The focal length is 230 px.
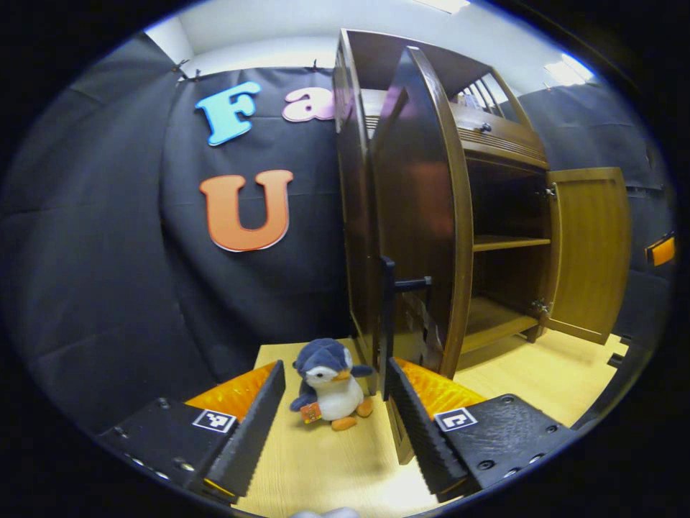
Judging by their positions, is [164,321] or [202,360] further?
[202,360]

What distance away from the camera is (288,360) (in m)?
0.61

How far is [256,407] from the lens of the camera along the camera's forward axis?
0.08 metres

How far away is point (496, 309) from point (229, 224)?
36.59 inches

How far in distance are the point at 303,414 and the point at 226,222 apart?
640 millimetres

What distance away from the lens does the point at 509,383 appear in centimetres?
36.3

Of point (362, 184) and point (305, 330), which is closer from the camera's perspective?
point (362, 184)

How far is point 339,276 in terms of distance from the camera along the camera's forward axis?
78.1 centimetres

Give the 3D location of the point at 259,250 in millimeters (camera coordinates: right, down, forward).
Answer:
(-277, -34, 704)

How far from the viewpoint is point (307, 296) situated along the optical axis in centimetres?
76.4

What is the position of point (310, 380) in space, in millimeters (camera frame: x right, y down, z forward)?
(-56, 225, 323)

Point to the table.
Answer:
[552,373]

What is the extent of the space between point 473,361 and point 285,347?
58.6 centimetres

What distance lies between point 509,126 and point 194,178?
0.94m

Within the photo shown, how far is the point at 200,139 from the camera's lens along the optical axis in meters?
0.58

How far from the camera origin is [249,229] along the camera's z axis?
69.0 centimetres

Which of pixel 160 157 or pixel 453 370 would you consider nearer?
pixel 453 370

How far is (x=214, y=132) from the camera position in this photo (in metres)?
0.60

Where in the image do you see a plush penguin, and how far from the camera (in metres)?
(329, 385), 0.328 metres
